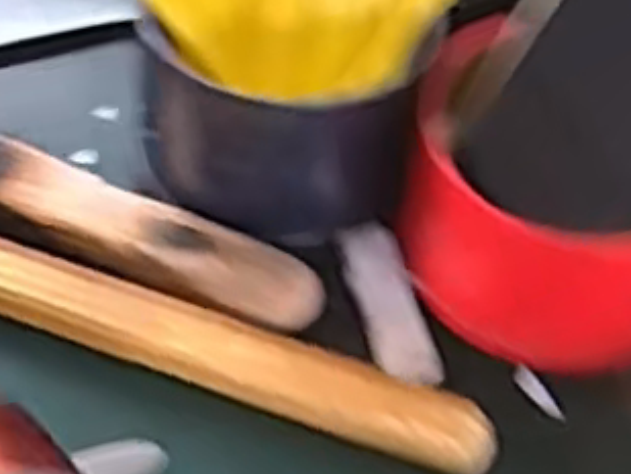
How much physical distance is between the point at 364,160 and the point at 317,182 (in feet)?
0.069

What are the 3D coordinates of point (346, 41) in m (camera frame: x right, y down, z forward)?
(0.010, -0.065, 0.415)

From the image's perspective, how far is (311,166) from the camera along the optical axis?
42.1 centimetres

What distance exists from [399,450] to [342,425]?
0.019 metres

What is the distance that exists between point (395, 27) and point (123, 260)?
0.118m

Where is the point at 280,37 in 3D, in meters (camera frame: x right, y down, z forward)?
(-0.012, -0.067, 0.415)

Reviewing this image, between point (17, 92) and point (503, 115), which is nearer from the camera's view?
point (503, 115)

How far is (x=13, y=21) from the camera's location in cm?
48.8

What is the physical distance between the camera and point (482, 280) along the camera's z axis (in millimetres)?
394

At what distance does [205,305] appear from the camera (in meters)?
0.403

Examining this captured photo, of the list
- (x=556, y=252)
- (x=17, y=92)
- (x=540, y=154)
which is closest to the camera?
(x=556, y=252)

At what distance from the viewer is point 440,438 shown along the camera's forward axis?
0.384 m

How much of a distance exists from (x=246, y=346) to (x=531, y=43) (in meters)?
0.141

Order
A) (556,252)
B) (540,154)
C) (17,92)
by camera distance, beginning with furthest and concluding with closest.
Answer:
1. (17,92)
2. (540,154)
3. (556,252)

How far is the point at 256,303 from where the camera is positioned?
0.404m

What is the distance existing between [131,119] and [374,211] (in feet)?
0.342

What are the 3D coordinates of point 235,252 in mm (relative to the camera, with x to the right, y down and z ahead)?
(-26, 5, 412)

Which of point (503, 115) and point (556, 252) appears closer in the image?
point (556, 252)

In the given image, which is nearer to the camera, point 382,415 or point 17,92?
point 382,415

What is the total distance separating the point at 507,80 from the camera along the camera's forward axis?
0.416 metres

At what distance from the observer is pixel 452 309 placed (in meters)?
0.413

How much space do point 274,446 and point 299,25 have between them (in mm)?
139

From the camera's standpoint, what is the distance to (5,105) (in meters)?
0.468
